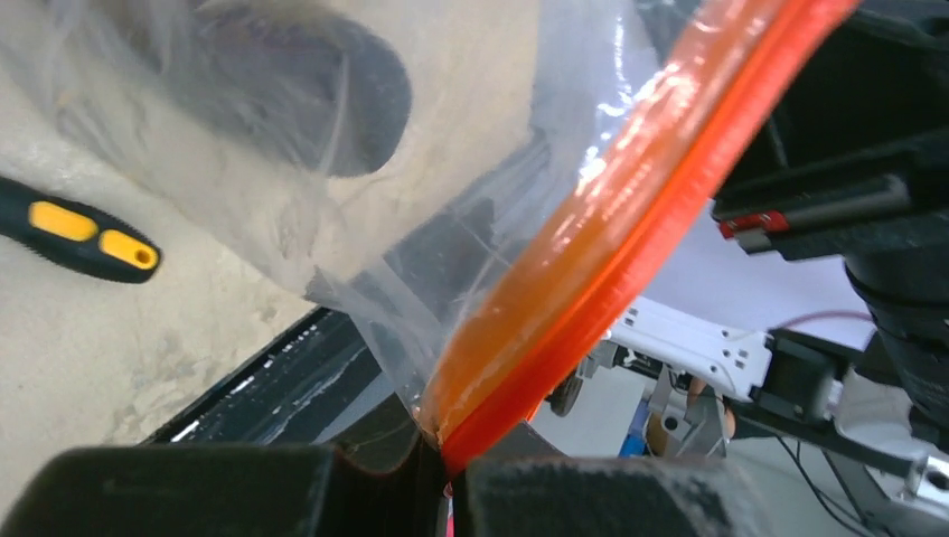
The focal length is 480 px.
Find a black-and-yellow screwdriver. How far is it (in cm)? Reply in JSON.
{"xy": [77, 235], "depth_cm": 20.9}
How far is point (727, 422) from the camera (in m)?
0.769
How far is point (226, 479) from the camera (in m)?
0.031
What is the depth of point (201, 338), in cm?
31.1
